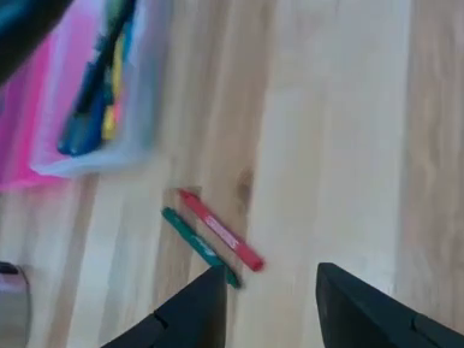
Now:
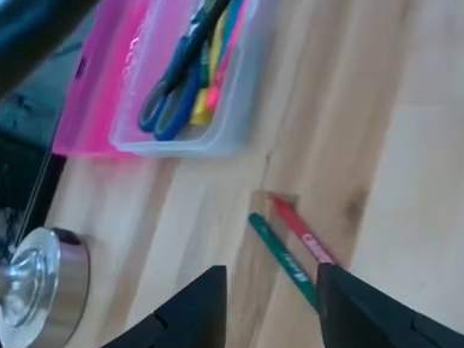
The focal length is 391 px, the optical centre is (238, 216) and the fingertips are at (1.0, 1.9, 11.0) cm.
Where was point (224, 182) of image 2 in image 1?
[139, 189]
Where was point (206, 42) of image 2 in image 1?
[107, 65]
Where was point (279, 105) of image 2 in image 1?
[178, 111]
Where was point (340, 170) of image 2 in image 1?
[230, 158]
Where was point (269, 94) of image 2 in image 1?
[170, 103]
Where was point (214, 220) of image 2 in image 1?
[135, 224]
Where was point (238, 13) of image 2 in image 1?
[132, 35]
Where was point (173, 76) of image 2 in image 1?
[82, 101]
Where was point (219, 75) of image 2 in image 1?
[122, 91]
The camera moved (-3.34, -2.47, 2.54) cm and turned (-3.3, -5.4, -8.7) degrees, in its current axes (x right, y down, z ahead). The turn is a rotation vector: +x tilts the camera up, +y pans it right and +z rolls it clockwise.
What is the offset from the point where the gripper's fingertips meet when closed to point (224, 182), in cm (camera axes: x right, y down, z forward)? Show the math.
Match in image 1: (139, 189)
Lens distortion: small
Corrected for the turn = (139, 189) rotated by (3.3, 5.4, 8.7) degrees = (184, 155)
Parallax in x = 184 - 224 = -40 px
Pixels from centre = 184 - 238 = -54 px
Depth = (focal length * move right - pixels from centre * move ahead) / parallax = (391 * (-3.34) - (-54) * 2.54) / (-40) = (-1305.94 - (-137.16)) / (-40) = -1168.78 / (-40) = 29.2 cm
Right of the camera = (x - centre x) * depth / focal length = (224 - 238) * 29.2 / 391 = -1.0 cm
Down from the camera = (y - centre y) * depth / focal length = (182 - 216) * 29.2 / 391 = -2.5 cm
From the fingertips = (right, down, depth) - fingertips = (-1.0, -2.5, 29.2) - (1.0, 1.9, 11.0) = (-2.0, -4.4, 18.2) cm
Between the fingers? no
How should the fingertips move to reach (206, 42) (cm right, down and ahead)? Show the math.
Match in image 1: (107, 65)
Lens distortion: small
Corrected for the turn = (107, 65) rotated by (3.3, 5.4, 8.7) degrees = (170, 27)
Parallax in x = 170 - 206 = -36 px
Pixels from centre = 170 - 238 = -68 px
Depth = (focal length * move right - pixels from centre * move ahead) / parallax = (391 * (-3.34) - (-68) * 2.54) / (-36) = (-1305.94 - (-172.72)) / (-36) = -1133.22 / (-36) = 31.5 cm
Right of the camera = (x - centre x) * depth / focal length = (206 - 238) * 31.5 / 391 = -2.6 cm
Down from the camera = (y - centre y) * depth / focal length = (42 - 216) * 31.5 / 391 = -14.0 cm
From the fingertips = (right, down, depth) - fingertips = (-2.6, -14.0, 31.5) - (1.0, 1.9, 11.0) = (-3.6, -15.9, 20.5) cm
Between the fingers? no
